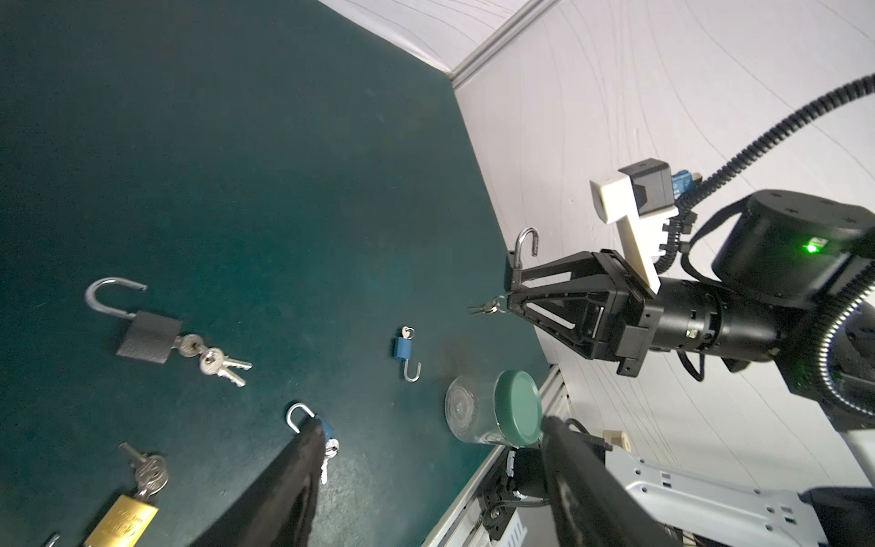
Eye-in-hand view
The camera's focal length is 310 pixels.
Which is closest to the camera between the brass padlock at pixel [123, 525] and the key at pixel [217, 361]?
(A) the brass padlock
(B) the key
A
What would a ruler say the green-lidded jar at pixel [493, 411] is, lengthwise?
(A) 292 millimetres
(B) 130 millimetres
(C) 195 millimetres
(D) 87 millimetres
B
